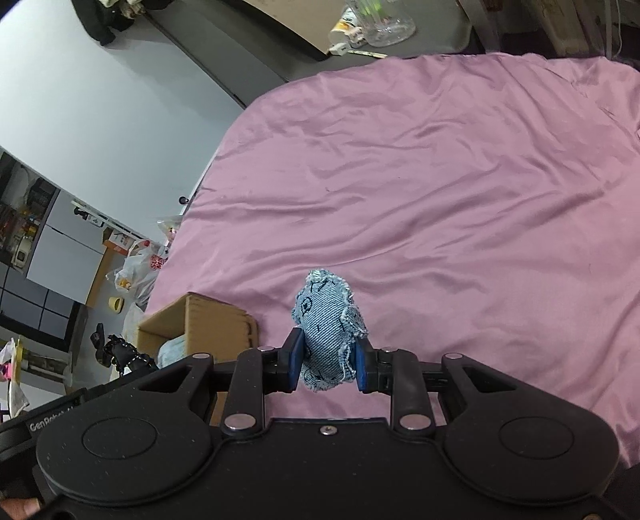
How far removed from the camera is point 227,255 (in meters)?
0.423

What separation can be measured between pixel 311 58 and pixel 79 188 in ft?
3.757

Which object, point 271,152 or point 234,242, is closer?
point 234,242

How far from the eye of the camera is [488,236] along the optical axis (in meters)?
0.234

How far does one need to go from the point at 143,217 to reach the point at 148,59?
2.690 ft

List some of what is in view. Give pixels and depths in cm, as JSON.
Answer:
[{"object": "sheet", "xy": [440, 180], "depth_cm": 28.3}, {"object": "box", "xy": [200, 320], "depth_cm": 27.4}, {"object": "blue denim stuffed toy", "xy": [328, 328], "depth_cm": 13.2}]

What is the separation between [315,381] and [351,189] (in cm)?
25.5

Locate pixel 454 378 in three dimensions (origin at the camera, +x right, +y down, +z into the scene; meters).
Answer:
(0.036, 0.033, 0.075)

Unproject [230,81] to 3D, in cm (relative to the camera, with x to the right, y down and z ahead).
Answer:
(-53.3, -98.6, 133.8)

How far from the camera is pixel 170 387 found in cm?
7.5

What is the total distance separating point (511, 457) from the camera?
40 mm

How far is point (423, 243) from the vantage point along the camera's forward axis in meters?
0.266

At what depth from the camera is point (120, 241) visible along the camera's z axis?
158.0cm

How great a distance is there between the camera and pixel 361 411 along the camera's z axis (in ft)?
0.754

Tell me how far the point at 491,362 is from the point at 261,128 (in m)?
0.531

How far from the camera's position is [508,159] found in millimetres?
245

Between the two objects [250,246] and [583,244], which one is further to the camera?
[250,246]
